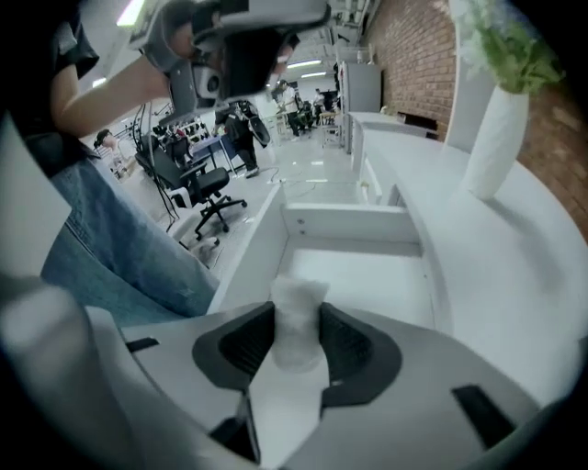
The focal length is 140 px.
Can you tell how far the open desk drawer seen at (x=367, y=274) is from the camera?
205 mm.

Depth estimate for the spot at pixel (x=206, y=226), please.
1344 mm.

What is the depth value of the spot at pixel (x=349, y=285)?
202 mm.

